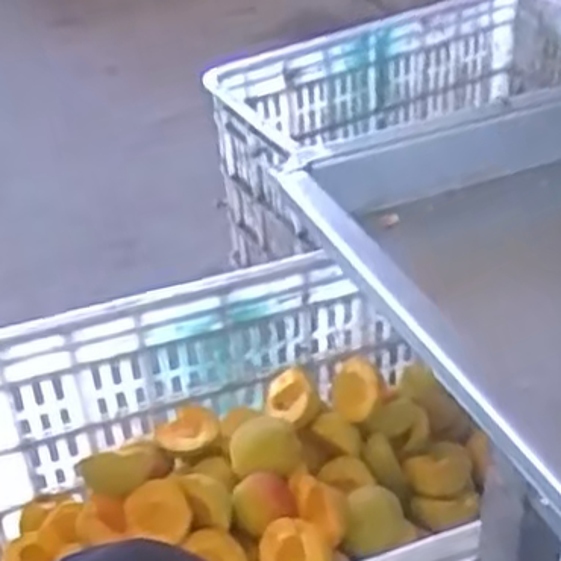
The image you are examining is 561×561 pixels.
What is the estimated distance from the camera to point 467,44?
1.397 m

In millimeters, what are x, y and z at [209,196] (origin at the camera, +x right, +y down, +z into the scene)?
(-105, -124, 1455)

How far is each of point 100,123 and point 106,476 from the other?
2.742ft

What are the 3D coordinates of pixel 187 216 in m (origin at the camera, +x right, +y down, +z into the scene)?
(-0.137, -0.094, 1.436)

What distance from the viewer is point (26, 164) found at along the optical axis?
4.812 ft

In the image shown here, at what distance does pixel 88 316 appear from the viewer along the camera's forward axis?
80.2 cm

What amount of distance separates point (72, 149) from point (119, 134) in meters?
0.076

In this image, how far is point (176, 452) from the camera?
86.1 centimetres

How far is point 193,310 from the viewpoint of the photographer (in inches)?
33.09

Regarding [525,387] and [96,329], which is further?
[96,329]

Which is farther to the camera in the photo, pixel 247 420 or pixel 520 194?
pixel 247 420

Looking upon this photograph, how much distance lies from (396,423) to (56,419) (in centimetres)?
31.2

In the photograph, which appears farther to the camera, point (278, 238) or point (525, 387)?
point (278, 238)

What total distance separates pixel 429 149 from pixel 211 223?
0.780m

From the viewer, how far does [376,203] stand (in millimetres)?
679

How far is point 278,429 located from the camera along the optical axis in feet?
2.814

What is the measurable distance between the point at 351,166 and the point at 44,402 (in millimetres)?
357

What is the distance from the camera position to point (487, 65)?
143.6 centimetres

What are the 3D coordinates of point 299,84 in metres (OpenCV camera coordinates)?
(0.026, -0.257, 1.295)

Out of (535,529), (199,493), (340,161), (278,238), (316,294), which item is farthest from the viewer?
(278,238)

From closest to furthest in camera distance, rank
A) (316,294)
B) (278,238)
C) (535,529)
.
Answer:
(535,529), (316,294), (278,238)

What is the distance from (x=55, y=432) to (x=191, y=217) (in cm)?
62.6

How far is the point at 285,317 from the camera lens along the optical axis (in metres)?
0.883
